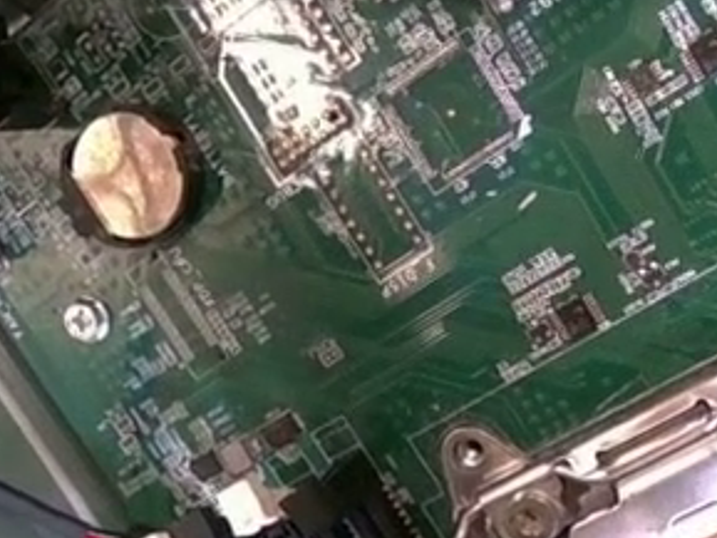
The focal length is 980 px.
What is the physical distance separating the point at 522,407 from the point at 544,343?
0.011 meters

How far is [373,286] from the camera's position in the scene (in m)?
0.156

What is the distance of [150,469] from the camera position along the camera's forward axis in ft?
0.576

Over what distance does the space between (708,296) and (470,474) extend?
46 mm

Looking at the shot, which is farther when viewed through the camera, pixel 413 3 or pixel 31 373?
pixel 31 373

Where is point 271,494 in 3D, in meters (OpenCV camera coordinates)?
(-0.014, 0.036, 0.152)

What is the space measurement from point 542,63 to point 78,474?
107 mm

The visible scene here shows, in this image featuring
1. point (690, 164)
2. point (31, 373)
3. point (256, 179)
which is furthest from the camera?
point (31, 373)

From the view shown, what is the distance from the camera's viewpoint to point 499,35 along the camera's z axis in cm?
14.4

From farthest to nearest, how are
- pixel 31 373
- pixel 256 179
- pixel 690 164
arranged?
1. pixel 31 373
2. pixel 256 179
3. pixel 690 164

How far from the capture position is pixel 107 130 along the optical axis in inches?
6.32

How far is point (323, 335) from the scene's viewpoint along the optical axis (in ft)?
0.525

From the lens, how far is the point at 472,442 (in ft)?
0.510

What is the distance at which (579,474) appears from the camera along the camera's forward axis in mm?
144

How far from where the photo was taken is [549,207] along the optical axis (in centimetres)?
14.5

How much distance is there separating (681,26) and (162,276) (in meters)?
0.090

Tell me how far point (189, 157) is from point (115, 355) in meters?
0.039

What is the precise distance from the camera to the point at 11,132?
0.563ft

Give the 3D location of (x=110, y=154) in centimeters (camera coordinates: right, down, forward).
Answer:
(-3.9, -1.8, 16.1)

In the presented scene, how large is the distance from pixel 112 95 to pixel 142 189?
0.017m

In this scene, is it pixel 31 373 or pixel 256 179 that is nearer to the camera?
pixel 256 179

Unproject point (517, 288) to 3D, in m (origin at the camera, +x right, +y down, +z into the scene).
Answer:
(0.024, 0.003, 0.148)

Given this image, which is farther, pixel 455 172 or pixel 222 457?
pixel 222 457
